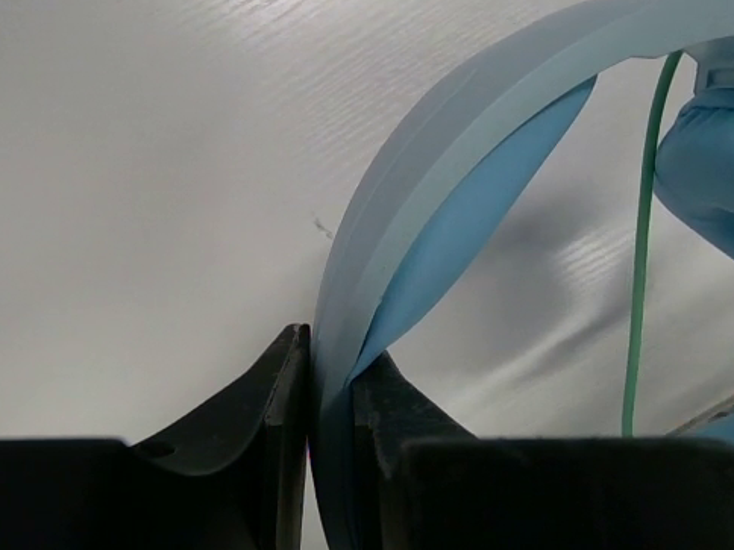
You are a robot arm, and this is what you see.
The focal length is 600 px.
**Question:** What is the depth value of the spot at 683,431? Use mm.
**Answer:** 316

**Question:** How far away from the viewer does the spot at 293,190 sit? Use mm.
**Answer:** 264

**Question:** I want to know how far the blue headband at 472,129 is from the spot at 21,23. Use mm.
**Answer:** 219

